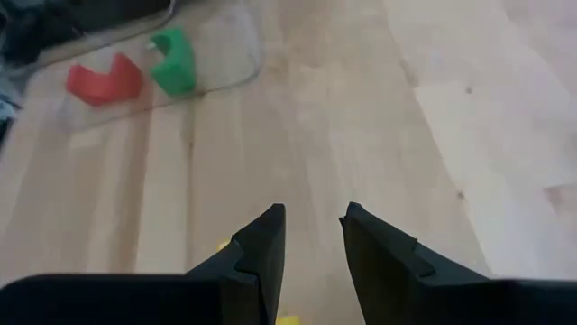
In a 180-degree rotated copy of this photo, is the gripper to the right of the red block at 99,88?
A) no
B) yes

A) no

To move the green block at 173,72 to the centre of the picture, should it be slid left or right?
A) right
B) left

A) right

